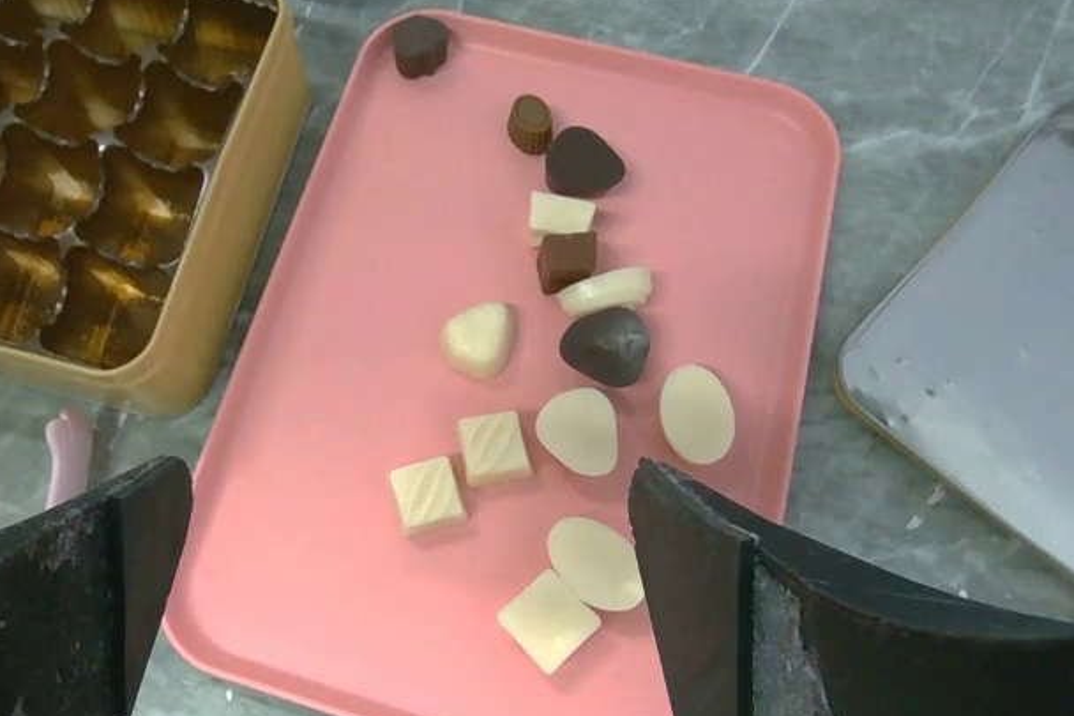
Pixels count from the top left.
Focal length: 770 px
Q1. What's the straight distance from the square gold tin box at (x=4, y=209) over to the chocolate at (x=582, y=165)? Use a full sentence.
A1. Measured in 3D, the distance from the square gold tin box at (x=4, y=209) to the chocolate at (x=582, y=165) is 24.6 centimeters.

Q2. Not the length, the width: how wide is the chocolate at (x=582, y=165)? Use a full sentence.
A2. The chocolate at (x=582, y=165) measures 3.2 centimeters across.

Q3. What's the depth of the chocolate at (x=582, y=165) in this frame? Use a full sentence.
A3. Relative to the camera, the chocolate at (x=582, y=165) sits at a depth of 33.0 centimeters.

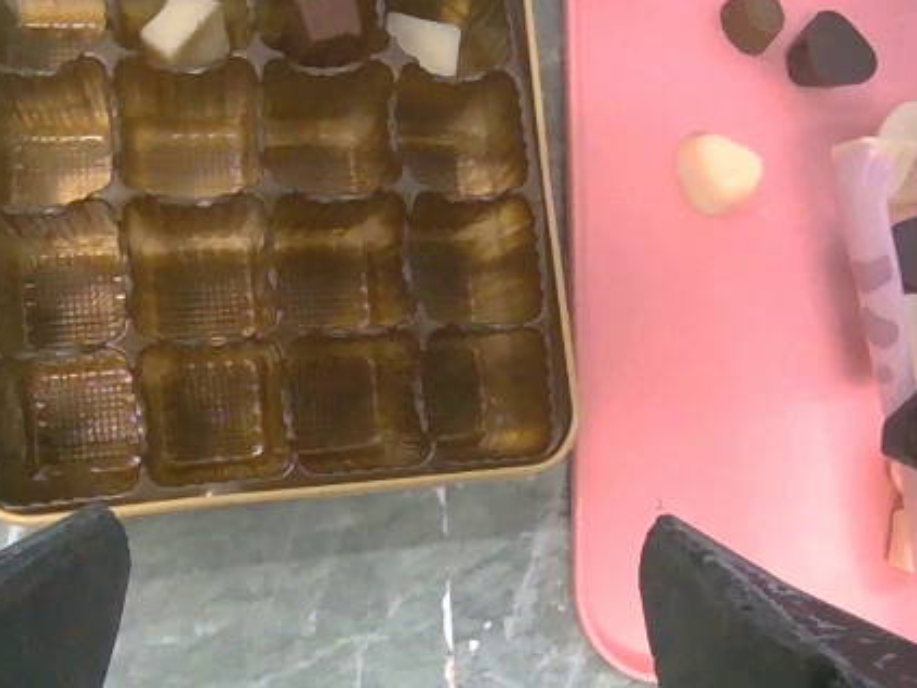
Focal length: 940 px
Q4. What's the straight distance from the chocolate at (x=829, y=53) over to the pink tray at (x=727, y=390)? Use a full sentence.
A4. Measured in 3D, the distance from the chocolate at (x=829, y=53) to the pink tray at (x=727, y=390) is 14.5 centimeters.

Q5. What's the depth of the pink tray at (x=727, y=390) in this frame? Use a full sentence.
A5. Relative to the camera, the pink tray at (x=727, y=390) sits at a depth of 36.8 centimeters.

